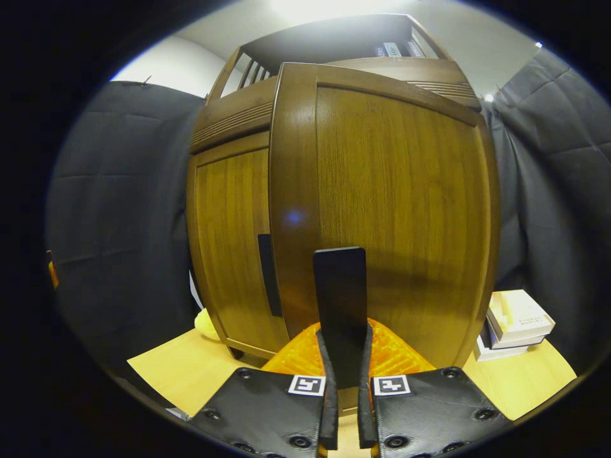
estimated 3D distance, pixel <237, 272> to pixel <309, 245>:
24cm
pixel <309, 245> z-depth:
16cm
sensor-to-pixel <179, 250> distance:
86cm
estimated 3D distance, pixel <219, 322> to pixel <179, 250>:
63cm
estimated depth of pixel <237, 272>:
35cm
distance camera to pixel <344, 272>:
13cm
